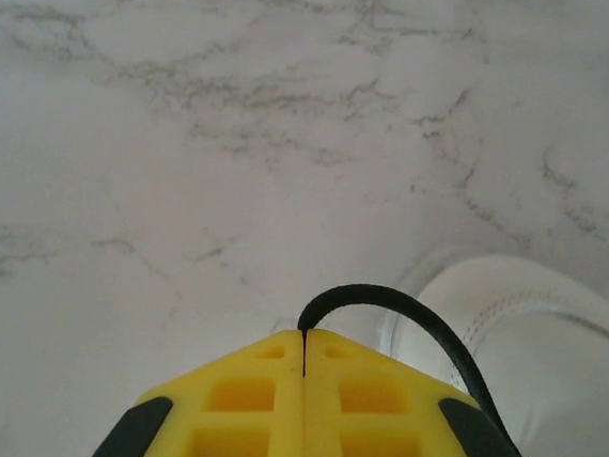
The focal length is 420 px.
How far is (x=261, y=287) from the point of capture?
0.559 feet

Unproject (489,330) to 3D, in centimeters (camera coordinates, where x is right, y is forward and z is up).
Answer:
(5.3, 12.0, -2.9)

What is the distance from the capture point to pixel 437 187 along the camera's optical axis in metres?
0.174

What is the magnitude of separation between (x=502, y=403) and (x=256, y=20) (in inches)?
7.03

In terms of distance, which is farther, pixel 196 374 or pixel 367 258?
pixel 367 258

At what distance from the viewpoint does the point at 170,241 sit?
17.5 centimetres

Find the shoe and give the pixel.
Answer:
(536, 343)

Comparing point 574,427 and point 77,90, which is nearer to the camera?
point 574,427

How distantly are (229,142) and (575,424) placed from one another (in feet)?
0.506

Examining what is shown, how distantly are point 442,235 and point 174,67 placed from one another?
0.139 metres

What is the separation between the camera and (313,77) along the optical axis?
0.603ft

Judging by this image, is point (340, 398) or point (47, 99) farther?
point (47, 99)

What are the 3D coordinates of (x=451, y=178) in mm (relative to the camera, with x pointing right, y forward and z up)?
(61, 174, 21)

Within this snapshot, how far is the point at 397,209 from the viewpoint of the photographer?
0.568 ft

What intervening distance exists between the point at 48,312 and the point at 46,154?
0.070 metres

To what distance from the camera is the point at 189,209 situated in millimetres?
177

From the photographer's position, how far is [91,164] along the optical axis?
0.596ft

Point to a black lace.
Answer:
[365, 289]

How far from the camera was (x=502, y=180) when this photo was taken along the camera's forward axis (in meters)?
0.173
